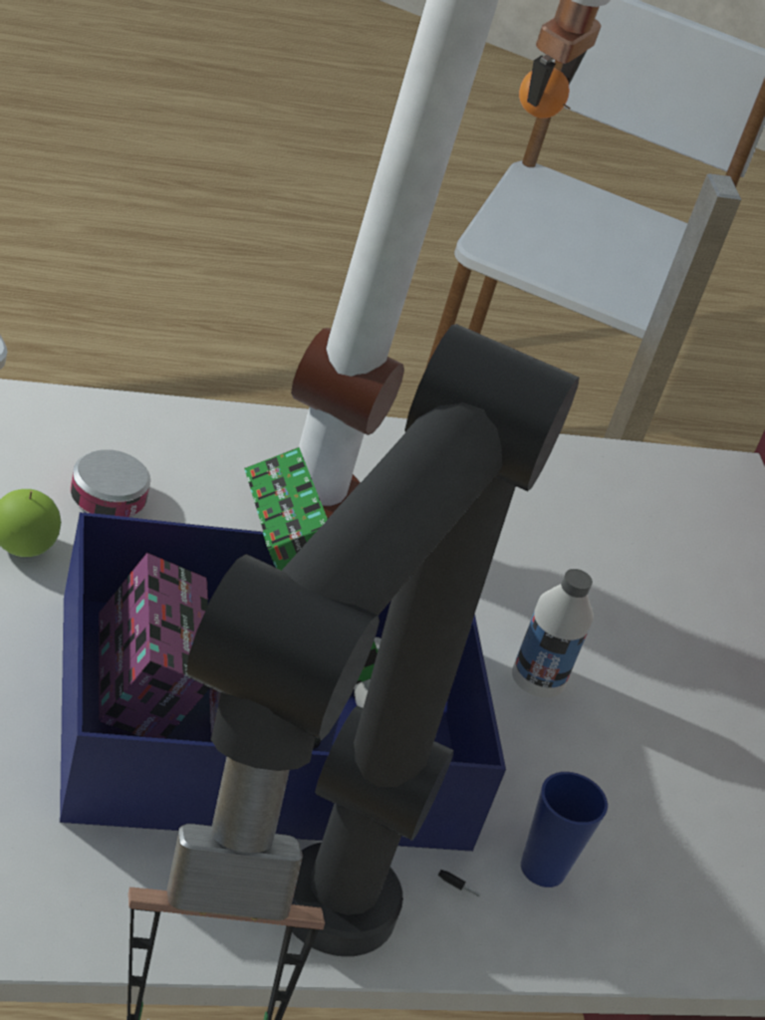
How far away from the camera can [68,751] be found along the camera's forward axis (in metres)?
1.851

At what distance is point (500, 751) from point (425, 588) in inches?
17.68

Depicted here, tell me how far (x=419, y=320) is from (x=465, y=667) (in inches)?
91.64

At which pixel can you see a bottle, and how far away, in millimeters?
(555, 637), 2085 millimeters

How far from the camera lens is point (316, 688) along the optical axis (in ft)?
3.982

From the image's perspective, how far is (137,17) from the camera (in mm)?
5009

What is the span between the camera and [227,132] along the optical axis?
4.688 m

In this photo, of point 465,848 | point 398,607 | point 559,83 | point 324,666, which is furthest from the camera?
point 559,83

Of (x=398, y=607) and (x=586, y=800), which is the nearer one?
(x=398, y=607)

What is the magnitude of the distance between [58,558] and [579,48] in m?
0.845

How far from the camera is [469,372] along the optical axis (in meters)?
1.335

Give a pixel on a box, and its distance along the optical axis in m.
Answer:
(150, 648), 1.894 m

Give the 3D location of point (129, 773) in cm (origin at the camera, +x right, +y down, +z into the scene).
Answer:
(-22.9, 23.9, 182.7)

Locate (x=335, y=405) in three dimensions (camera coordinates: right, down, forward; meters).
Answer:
(-0.050, -0.111, 2.139)

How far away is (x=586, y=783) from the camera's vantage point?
191.6 cm

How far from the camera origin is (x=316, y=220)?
4.491m

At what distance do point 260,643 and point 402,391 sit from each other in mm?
2880

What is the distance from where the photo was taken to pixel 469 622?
1534 millimetres

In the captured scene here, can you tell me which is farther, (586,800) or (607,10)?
(607,10)
